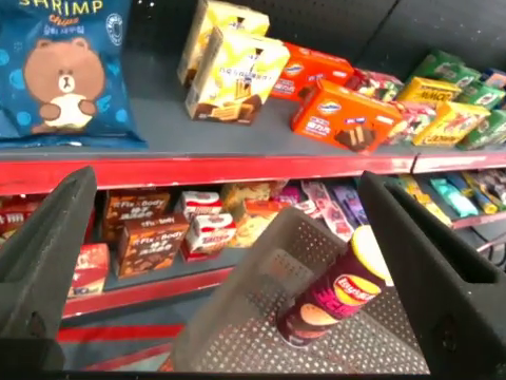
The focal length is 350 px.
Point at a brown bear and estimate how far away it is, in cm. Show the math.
Position in the image: (55, 69)
Endpoints: (62, 41), (67, 131)
Apparent span = sqrt((67 - 62)^2 + (131 - 41)^2) = 90 px
Actual span: about 9.0 cm
Depth = focal length * actual span / apparent span = 350 * 9.0 / 90 = 35.0 cm
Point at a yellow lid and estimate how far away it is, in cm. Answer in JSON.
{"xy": [370, 253], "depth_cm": 35.7}
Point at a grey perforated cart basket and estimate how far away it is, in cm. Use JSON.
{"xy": [232, 316], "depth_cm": 47.2}
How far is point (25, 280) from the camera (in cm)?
7.5
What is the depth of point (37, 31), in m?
0.34
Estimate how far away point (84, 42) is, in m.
0.36
